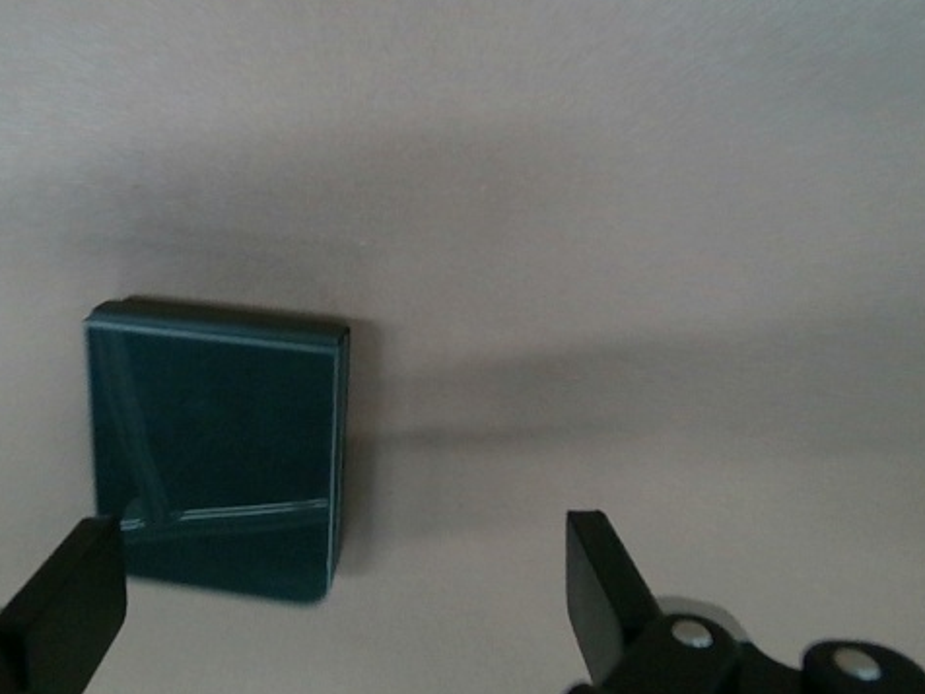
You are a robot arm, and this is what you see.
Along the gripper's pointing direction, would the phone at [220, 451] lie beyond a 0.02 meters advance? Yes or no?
Yes.
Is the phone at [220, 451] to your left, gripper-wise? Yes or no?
Yes.
